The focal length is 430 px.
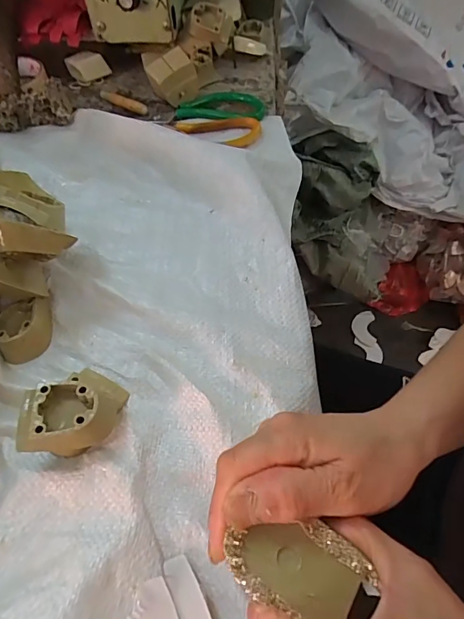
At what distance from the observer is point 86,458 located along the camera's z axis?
27.1cm

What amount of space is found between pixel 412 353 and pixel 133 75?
920 mm

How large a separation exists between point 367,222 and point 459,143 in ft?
0.936

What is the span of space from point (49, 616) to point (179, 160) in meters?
0.366

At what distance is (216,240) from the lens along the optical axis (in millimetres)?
384

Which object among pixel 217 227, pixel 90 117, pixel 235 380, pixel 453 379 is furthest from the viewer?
pixel 90 117

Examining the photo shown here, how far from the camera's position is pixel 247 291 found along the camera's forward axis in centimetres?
35.6

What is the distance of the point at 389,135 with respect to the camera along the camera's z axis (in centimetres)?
96.9

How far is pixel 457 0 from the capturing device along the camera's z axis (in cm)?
98.6

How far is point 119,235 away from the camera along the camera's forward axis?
1.302 feet

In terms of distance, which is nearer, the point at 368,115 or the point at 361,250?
the point at 368,115

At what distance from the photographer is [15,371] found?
31.8 centimetres

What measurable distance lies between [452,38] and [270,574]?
1.151 metres

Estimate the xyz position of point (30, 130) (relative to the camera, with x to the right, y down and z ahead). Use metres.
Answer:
(-0.241, -0.215, 0.510)

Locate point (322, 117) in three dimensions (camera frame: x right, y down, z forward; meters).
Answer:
(0.183, -0.387, 0.861)

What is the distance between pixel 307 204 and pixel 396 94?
0.389m

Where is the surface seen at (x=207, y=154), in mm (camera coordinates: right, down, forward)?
(-23, -149, 410)

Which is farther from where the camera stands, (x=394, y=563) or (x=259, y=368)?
(x=259, y=368)

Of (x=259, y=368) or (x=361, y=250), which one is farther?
(x=361, y=250)

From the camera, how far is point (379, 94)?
981 millimetres

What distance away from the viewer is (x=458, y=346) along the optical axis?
0.926 ft

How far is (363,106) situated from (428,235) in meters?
0.378

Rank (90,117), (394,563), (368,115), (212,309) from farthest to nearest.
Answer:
(368,115) > (90,117) > (212,309) > (394,563)
